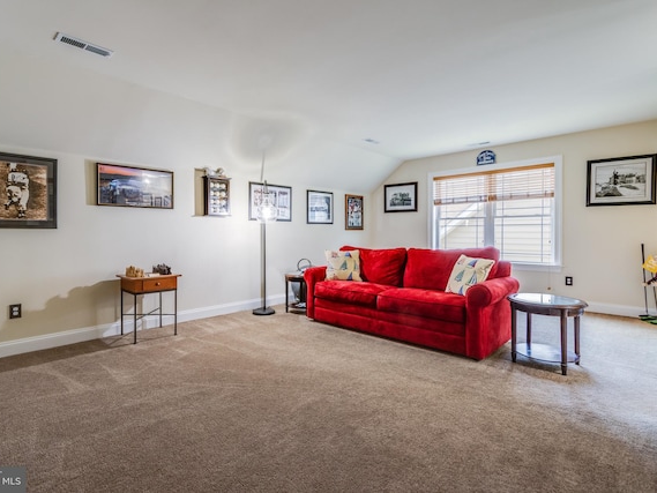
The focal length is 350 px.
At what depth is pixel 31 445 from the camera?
1854mm

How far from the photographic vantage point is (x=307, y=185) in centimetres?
612

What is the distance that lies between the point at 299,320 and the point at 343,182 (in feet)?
9.84

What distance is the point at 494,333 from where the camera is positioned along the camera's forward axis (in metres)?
3.41

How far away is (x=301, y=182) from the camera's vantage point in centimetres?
599

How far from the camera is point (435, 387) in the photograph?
2.67 metres

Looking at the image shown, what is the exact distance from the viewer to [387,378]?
283cm

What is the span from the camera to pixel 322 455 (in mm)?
1825

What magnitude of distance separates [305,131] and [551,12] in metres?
3.02

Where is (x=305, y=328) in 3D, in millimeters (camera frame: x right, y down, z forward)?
(-283, 988, 4262)

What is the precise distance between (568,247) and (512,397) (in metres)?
3.71

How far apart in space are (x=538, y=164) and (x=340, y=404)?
5.00 meters

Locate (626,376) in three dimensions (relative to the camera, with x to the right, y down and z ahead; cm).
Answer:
(236, 103, 290)

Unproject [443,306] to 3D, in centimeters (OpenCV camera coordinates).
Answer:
(108, 56, 337)

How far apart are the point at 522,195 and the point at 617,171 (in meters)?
1.16

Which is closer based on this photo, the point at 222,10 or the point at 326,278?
the point at 222,10

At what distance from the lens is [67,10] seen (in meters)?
2.18

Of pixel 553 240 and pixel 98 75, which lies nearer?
pixel 98 75

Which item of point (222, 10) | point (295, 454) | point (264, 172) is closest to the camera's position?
point (295, 454)

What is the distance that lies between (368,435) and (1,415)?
229 centimetres

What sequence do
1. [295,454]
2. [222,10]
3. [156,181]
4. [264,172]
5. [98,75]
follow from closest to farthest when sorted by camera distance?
[295,454], [222,10], [98,75], [156,181], [264,172]

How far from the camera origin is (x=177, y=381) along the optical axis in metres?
2.70

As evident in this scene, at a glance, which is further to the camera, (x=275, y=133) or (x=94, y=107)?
(x=275, y=133)
